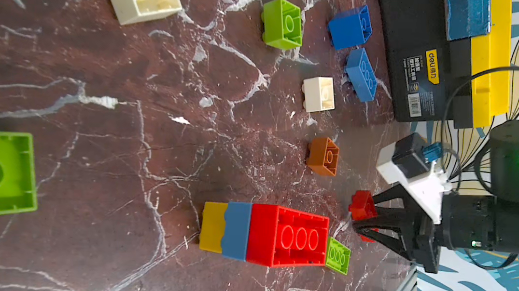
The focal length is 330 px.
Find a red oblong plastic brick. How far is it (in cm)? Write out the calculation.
Location: (289, 236)
Endpoints: (284, 265), (292, 210)
Size in the image = √((292 − 284)² + (265 − 210)²) = 56 px
Real size ≈ 3.1 cm
Distance = focal length × real size / size in the image = 330 × 3.1 / 56 = 18.3 cm
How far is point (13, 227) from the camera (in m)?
0.148
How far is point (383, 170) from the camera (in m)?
0.343
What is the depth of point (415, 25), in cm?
52.4
